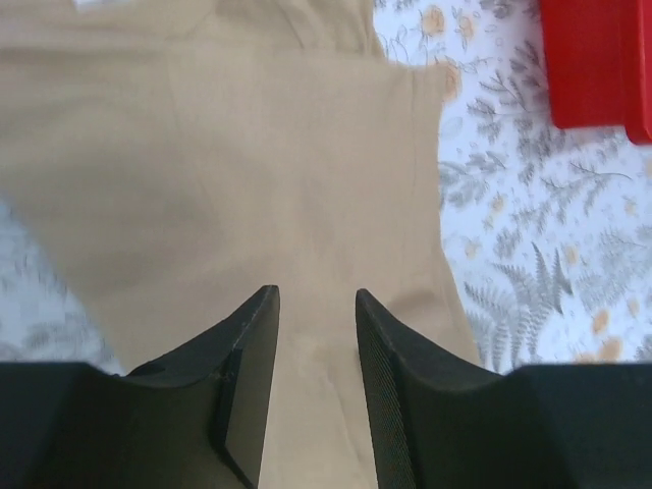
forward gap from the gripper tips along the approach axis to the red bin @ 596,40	18.3 centimeters.
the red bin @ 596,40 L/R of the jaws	Right.
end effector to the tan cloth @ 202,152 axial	10.4 centimeters.
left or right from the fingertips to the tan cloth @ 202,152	Left.
